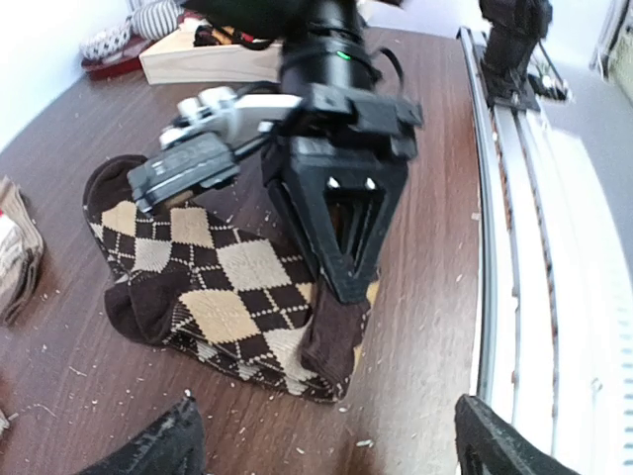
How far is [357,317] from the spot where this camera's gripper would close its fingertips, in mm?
80

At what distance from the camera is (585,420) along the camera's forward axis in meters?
0.14

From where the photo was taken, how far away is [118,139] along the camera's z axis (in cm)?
32.3

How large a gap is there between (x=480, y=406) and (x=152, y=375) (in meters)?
0.18

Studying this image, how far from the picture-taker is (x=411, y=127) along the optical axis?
15.8 centimetres

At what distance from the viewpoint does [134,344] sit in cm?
18.4

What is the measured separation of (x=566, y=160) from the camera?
26.8 centimetres

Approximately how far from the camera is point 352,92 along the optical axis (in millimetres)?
140

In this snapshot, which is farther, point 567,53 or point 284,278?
point 567,53

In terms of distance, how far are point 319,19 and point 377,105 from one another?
0.250 ft

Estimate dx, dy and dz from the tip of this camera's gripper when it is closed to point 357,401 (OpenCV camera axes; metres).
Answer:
(0.016, 0.030, 0.070)

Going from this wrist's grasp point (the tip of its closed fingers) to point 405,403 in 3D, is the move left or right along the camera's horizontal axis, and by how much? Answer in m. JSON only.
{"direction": "right", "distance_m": 0.041}

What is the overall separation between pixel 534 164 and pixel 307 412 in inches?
11.15

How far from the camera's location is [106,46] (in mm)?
453

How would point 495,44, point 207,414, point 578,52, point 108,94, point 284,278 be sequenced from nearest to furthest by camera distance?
point 207,414 → point 284,278 → point 495,44 → point 108,94 → point 578,52

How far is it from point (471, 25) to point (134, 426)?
73.8 cm

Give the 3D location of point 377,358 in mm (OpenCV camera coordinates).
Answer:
(29, 62, 177)

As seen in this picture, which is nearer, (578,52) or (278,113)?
(278,113)

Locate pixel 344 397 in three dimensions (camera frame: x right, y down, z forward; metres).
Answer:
(0.010, 0.080, 0.164)

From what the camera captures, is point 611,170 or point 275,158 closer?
point 275,158

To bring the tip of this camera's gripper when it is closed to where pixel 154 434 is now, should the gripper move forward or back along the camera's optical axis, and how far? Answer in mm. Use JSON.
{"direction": "back", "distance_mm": 27}

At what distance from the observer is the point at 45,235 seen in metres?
0.24

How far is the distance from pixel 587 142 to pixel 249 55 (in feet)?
1.32

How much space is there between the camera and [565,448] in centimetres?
13.1

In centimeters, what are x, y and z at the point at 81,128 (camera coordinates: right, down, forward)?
(-33.6, -16.4, 35.4)

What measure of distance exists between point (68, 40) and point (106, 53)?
11.2 cm

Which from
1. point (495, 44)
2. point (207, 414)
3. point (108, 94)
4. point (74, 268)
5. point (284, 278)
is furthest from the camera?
point (108, 94)
